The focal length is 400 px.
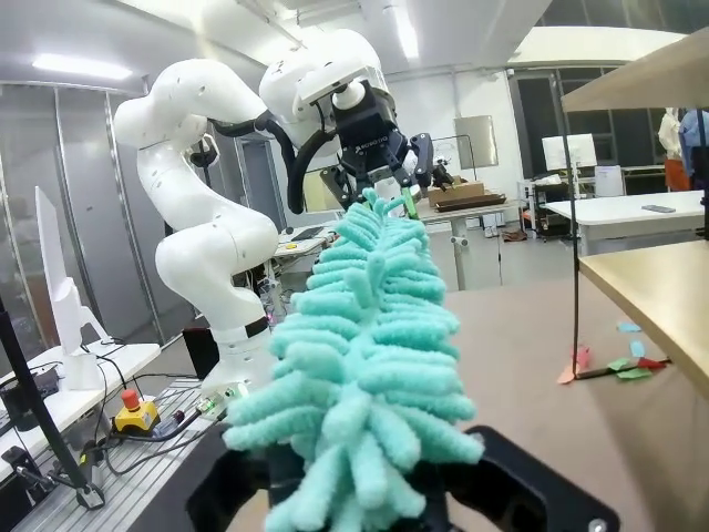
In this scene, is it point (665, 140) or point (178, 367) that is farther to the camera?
point (665, 140)

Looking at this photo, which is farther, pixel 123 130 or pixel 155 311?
pixel 155 311

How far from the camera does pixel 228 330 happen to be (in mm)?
726

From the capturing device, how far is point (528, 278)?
3368mm

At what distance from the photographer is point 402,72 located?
16.347 feet

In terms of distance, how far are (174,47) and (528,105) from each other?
4801 mm

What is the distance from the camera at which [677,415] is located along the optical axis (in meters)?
0.320

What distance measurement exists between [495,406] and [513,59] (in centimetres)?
582.4

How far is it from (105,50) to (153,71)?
0.786 metres

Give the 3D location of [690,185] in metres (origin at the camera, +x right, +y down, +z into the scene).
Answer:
(4.049, -1.107, 3.486)

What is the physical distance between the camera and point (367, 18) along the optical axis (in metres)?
3.040

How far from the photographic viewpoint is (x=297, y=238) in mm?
2585

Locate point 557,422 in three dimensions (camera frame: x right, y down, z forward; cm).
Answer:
(22.6, 16.2, 38.4)

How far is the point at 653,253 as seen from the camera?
0.369 metres

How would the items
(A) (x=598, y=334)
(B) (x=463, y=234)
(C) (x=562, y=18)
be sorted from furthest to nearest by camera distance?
(C) (x=562, y=18), (B) (x=463, y=234), (A) (x=598, y=334)

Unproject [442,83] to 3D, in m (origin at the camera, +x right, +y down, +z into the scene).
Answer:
(1.220, -2.698, 5.021)

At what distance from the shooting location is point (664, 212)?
1242mm

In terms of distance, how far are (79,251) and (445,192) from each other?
318.0cm

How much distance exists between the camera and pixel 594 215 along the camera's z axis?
1.382m

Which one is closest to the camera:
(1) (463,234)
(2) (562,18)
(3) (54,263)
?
(3) (54,263)

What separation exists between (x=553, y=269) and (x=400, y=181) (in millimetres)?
3475

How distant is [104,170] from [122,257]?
91.7 cm

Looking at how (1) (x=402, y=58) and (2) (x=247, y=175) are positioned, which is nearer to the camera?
(1) (x=402, y=58)
